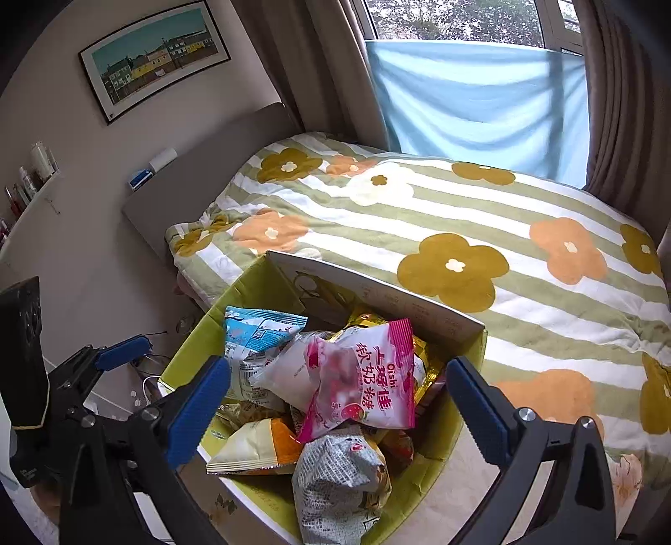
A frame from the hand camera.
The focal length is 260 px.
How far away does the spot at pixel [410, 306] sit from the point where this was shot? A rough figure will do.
26 centimetres.

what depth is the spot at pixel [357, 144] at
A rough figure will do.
132 centimetres.

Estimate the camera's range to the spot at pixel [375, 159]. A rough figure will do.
110 centimetres.

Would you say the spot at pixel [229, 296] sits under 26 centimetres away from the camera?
No.

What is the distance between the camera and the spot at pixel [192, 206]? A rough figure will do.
104 centimetres.

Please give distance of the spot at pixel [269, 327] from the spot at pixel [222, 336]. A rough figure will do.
11 centimetres.

